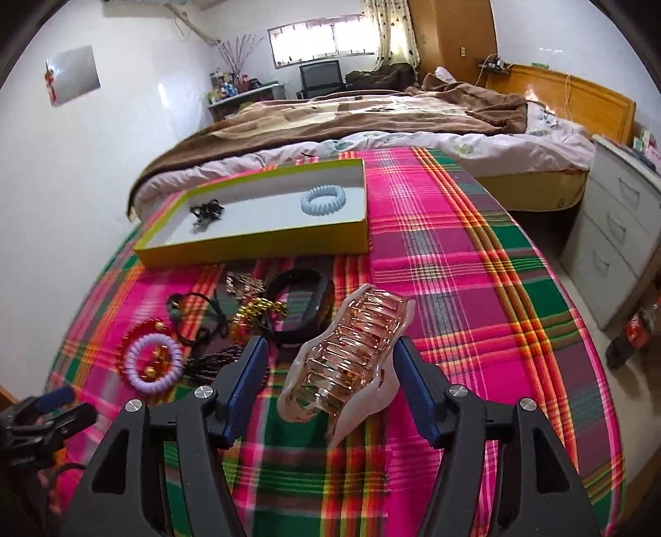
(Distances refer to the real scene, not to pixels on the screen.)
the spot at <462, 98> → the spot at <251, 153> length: 136 centimetres.
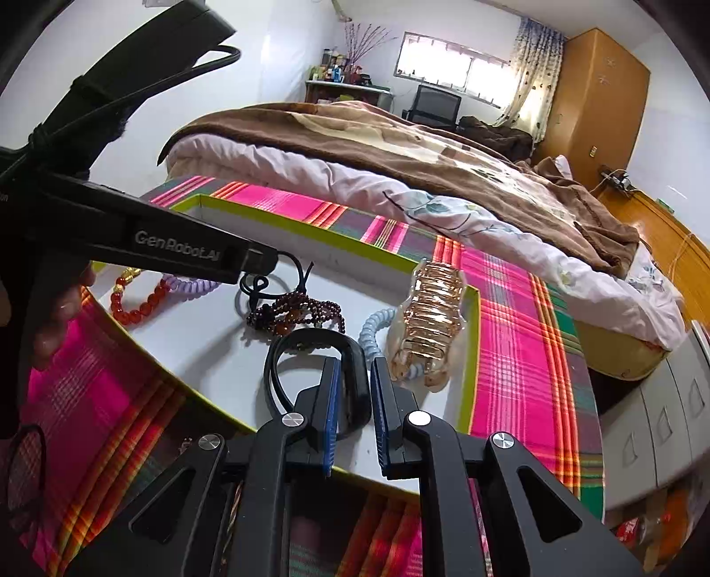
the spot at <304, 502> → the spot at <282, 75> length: 246 centimetres.
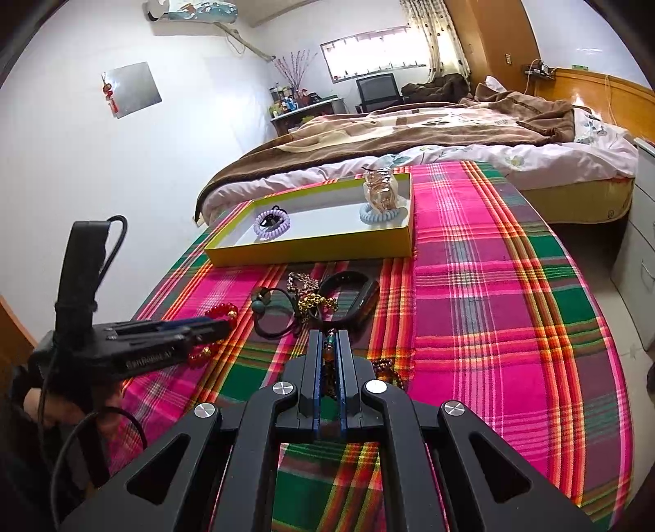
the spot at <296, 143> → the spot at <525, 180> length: 92 centimetres.
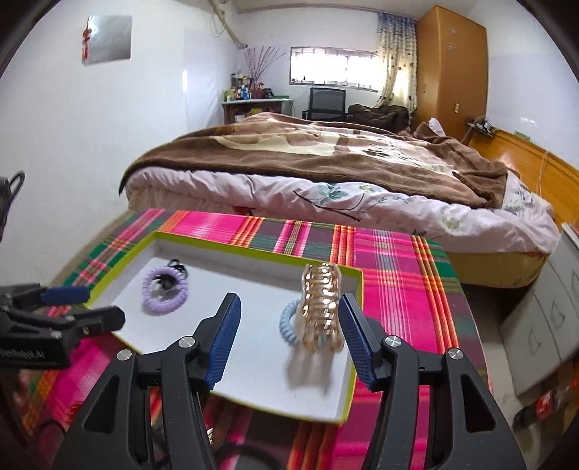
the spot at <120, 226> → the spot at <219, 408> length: 39 centimetres.
